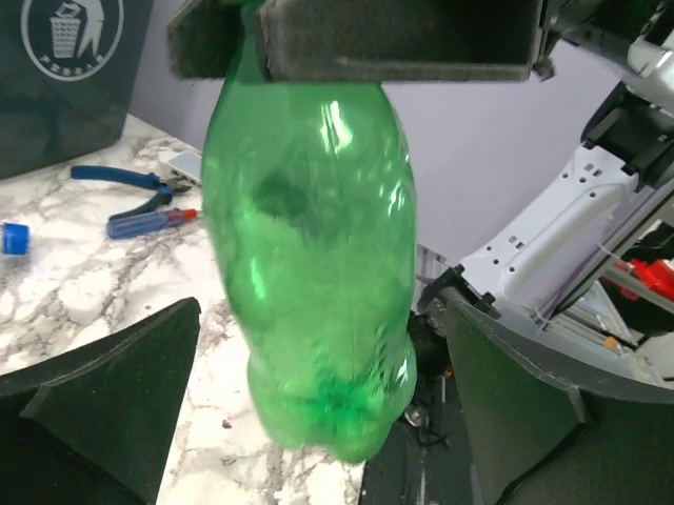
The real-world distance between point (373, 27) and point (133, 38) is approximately 0.578 metres.
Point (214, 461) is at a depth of 0.351 metres.
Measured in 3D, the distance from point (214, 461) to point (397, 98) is 0.569 metres.
